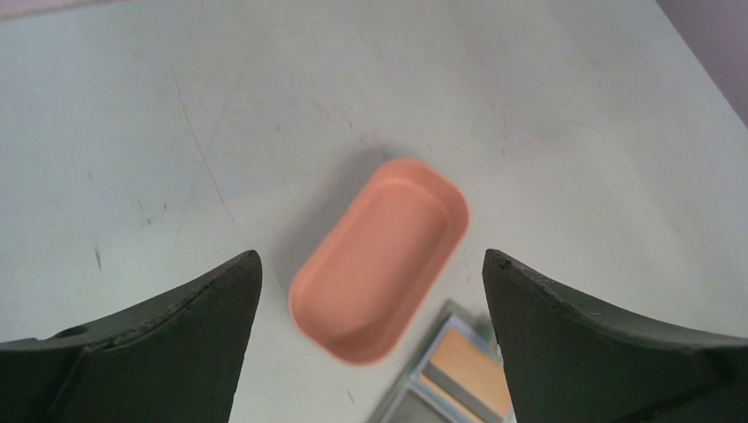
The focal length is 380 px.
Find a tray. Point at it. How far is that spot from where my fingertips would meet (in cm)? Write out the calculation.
Where the fingertips would meet: at (372, 258), depth ≈ 14.9 cm
Tray: at (381, 259), depth ≈ 36.7 cm
Forward = object depth - fingertip depth = 36.7 - 14.9 = 21.8 cm
Right of the fingertips ≈ 0.7 cm
Down from the fingertips ≈ 2.7 cm
Total distance = √(forward² + right² + down²) = √(21.8² + 0.7² + 2.7²) = 22.0 cm
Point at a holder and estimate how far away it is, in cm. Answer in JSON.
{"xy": [450, 370], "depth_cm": 33.7}
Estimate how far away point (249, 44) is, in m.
0.42
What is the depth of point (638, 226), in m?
0.44
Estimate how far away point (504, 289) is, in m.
0.12
